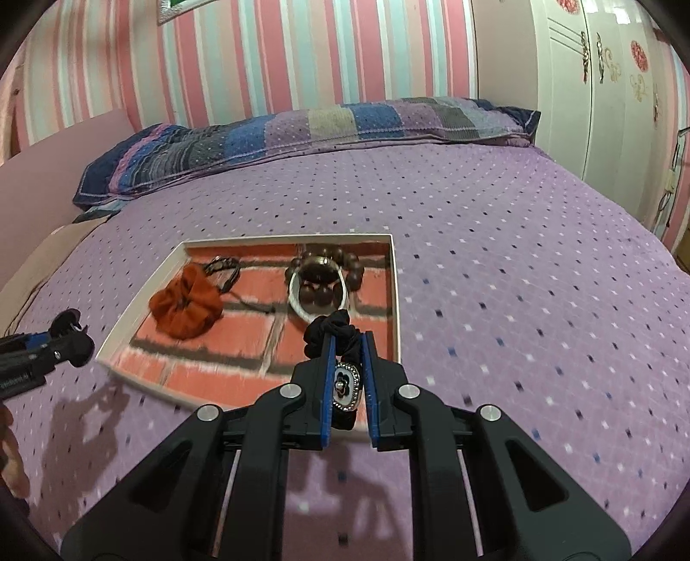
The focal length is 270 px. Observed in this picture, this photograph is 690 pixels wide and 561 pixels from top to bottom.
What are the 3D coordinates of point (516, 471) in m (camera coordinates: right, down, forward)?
(0.043, 0.049, 0.042)

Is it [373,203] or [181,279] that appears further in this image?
[373,203]

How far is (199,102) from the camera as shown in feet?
3.947

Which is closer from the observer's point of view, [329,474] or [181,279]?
[329,474]

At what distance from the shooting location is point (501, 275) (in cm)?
29.7

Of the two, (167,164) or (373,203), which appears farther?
(167,164)

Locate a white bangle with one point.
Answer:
(296, 303)

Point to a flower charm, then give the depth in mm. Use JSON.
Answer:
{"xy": [342, 384], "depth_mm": 105}

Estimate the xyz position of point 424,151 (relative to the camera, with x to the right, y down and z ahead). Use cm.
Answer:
(26.0, -40.0, 77.6)

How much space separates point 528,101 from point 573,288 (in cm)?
109.5

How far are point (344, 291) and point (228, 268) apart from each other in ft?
0.650

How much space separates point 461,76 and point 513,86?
42.4 centimetres

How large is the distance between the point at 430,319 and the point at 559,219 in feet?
1.275

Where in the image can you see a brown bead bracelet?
(328, 263)

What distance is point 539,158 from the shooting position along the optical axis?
2.414ft

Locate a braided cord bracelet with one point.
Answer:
(224, 266)

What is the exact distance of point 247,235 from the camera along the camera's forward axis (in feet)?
1.423

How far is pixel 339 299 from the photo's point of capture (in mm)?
282

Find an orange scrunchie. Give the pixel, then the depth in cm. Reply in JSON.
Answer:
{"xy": [186, 304], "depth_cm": 27.0}

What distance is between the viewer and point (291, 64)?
1132 millimetres

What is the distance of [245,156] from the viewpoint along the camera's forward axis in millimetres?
847

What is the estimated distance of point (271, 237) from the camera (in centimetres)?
35.7
